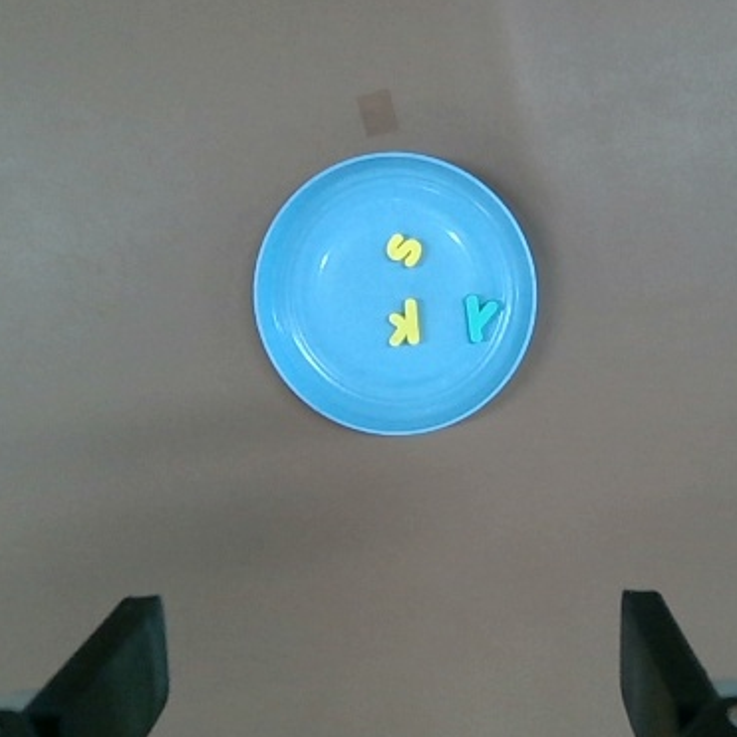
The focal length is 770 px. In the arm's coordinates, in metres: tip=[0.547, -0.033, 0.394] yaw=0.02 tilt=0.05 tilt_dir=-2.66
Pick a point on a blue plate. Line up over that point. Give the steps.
Blue plate: at (392, 239)
Going straight down, the gripper lands at: (455, 342)
Error right in the picture ≈ -0.043 m
Error up in the picture ≈ 0.076 m
Picture right, in the arm's axes = (cos(yaw), sin(yaw)) = (cos(0.02), sin(0.02)) = (1.000, 0.020)
Picture up, in the arm's axes = (-sin(yaw), cos(yaw)) = (-0.020, 1.000)
Move = error right * picture right + error up * picture up = -0.043 * (1.000, 0.020) + 0.076 * (-0.020, 1.000) = (-0.045, 0.075) m
Goal = tip + move = (0.547, -0.033) + (-0.045, 0.075) = (0.502, 0.042) m
Length of the move = sqrt((-0.045)^2 + 0.075^2) = 0.087 m
Already lined up (within 0.02 m)? 0.087 >= 0.02, so no
